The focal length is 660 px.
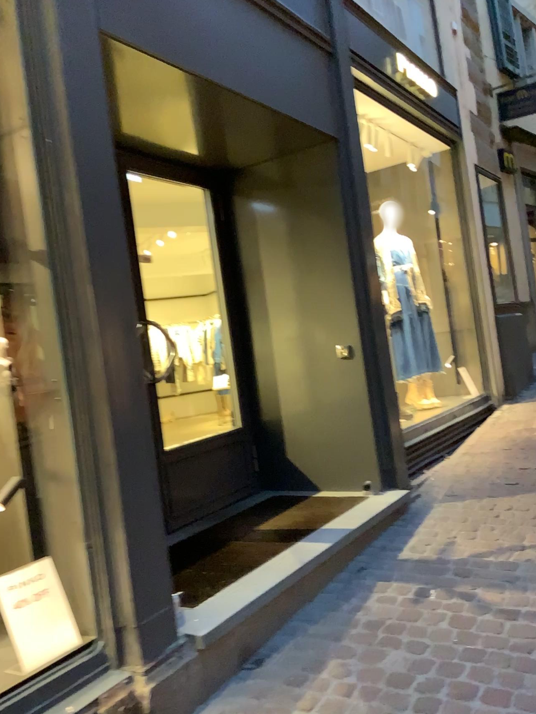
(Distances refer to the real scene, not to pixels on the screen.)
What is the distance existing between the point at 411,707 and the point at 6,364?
1.85 metres

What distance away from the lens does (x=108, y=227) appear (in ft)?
7.50

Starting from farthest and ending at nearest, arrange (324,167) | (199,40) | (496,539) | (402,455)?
(402,455)
(324,167)
(496,539)
(199,40)

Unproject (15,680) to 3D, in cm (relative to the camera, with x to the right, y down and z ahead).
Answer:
(-78, 100, 207)

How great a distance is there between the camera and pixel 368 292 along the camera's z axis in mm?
4168

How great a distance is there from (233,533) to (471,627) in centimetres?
147

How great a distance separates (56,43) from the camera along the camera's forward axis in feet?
7.42

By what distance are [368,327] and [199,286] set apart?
1.29 metres

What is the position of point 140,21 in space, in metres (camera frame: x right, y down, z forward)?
(-0.51, -1.35, 2.64)

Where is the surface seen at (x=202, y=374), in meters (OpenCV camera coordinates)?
(-0.47, 0.12, 4.74)

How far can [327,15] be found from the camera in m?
4.18

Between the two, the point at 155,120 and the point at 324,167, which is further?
the point at 324,167

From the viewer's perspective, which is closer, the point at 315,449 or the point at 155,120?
the point at 155,120

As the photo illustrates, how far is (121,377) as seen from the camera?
230 cm

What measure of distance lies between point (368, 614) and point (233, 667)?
1.99ft

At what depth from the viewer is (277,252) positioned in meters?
4.42

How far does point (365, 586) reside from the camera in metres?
3.04

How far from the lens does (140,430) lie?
7.61 ft

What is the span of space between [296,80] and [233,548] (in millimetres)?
2611

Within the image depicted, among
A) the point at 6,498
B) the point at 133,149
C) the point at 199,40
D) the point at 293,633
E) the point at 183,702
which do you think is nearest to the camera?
the point at 183,702

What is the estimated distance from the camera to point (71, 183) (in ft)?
7.43

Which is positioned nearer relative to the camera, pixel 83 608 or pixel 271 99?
pixel 83 608

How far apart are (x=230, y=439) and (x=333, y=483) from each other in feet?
2.41
